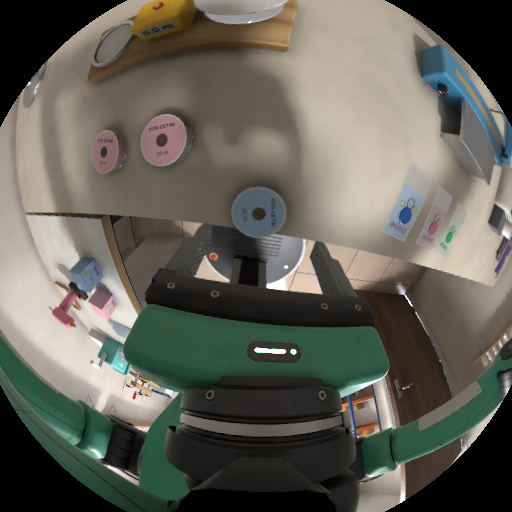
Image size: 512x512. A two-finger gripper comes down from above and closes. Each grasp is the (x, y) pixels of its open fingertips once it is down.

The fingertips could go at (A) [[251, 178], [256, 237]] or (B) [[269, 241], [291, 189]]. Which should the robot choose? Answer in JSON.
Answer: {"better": "A", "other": "slips"}

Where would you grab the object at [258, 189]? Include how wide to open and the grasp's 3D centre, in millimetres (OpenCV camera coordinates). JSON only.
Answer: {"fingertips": [[225, 207], [291, 212]], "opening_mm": 90, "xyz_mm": [4, -62, 225]}

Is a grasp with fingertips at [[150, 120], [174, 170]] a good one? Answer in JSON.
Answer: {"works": true}

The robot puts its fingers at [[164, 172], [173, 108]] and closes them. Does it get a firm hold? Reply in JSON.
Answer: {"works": true}

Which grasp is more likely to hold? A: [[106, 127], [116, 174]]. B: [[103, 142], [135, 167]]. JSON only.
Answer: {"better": "A", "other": "finger_hits_object"}

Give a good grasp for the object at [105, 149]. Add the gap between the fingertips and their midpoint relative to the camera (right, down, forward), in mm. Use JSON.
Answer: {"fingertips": [[111, 177], [112, 123]], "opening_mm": 90, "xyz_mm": [-226, -164, 164]}

